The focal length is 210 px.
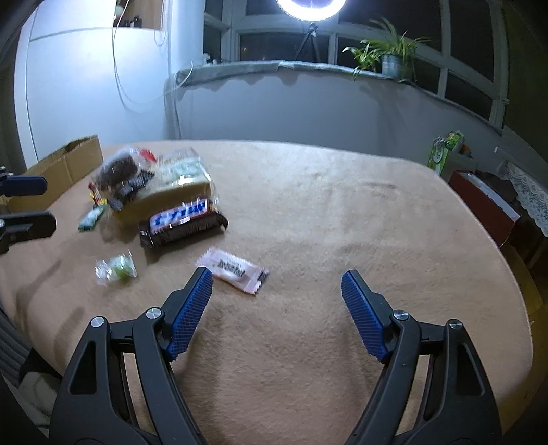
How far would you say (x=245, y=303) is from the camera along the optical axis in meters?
0.122

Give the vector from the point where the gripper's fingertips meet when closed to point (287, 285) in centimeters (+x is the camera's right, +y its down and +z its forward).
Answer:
(0.7, 1.0, 0.6)

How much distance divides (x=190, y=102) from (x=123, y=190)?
0.743 meters

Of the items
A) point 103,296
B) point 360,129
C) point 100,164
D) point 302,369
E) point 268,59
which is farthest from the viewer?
point 268,59

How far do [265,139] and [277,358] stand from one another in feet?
2.551

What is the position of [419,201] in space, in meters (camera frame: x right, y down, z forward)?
(0.191, -0.019, 0.231)

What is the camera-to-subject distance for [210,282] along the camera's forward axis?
113 millimetres

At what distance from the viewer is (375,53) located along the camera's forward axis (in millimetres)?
489

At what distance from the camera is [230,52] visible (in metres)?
1.137

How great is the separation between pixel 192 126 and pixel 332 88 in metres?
0.576

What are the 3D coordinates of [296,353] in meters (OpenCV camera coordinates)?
(0.012, 0.075, 0.096)

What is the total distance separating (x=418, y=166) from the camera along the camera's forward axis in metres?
0.326

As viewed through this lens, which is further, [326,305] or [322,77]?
[322,77]

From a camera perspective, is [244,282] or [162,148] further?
[162,148]

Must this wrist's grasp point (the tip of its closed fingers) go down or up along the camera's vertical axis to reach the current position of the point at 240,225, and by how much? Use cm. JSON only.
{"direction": "up", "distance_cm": 2.8}

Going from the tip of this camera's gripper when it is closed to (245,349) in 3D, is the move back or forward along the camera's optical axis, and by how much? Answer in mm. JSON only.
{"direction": "back", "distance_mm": 32}

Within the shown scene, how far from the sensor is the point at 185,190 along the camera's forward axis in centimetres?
18.8

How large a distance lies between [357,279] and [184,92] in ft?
2.959

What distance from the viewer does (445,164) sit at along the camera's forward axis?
59.2cm

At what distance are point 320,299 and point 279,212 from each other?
10.0cm

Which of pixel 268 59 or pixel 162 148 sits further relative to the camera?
pixel 268 59

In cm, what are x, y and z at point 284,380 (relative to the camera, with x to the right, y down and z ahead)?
(0.5, 8.4, 8.3)

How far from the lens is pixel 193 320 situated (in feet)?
0.272

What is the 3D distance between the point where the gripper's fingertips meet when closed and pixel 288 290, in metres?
0.015

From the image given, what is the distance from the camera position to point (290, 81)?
639mm

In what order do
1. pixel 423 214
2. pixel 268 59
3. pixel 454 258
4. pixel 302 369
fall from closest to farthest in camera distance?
pixel 302 369
pixel 454 258
pixel 423 214
pixel 268 59

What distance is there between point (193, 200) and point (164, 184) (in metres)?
0.033
